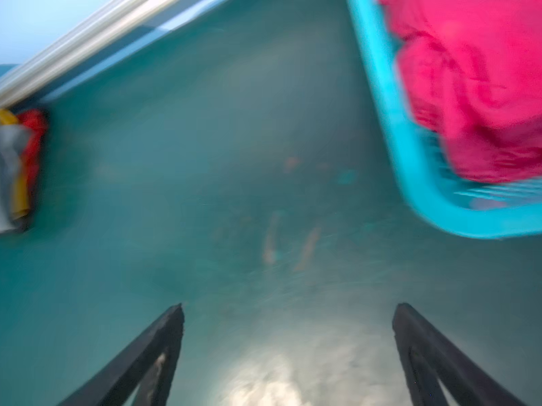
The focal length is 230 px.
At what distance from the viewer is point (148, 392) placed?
0.275ft

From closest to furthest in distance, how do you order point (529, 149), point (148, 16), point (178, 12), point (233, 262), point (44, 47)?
point (529, 149) < point (233, 262) < point (148, 16) < point (178, 12) < point (44, 47)

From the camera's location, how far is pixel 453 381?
0.206ft

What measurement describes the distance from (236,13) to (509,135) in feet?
1.23

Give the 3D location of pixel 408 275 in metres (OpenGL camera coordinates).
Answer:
(0.127, -0.062, -0.205)

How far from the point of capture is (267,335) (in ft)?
0.83

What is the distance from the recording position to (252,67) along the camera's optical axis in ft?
1.03

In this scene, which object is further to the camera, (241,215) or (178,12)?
(178,12)

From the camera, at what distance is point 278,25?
30.7 cm

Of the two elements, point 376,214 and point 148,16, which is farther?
point 148,16

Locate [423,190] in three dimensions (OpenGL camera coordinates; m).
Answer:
(0.084, 0.007, -0.121)

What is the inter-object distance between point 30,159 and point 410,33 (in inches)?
27.30

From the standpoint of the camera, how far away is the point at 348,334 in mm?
220

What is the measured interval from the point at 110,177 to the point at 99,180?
1.25 inches

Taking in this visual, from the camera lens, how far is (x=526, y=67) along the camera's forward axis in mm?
160

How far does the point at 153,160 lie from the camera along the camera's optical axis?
1.216ft

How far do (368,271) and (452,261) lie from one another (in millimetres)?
71

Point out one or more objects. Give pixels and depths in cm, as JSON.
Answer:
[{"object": "pink t-shirt", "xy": [503, 88], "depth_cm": 16.5}]
